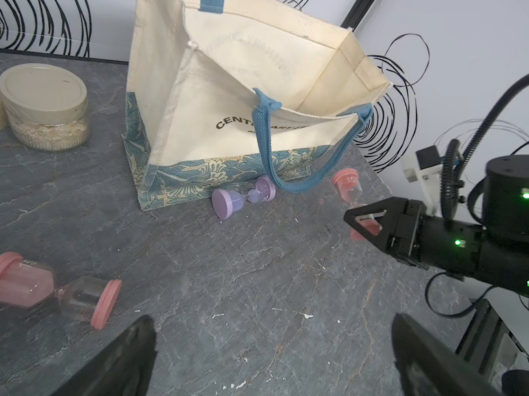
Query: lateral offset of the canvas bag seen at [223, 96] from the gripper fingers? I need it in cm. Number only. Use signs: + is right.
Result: -5
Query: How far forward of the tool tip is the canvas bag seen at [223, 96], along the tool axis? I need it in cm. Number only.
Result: 21
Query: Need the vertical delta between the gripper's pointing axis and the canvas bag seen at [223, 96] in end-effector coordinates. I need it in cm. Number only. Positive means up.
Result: 4
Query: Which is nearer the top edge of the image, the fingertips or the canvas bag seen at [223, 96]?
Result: the canvas bag seen at [223, 96]
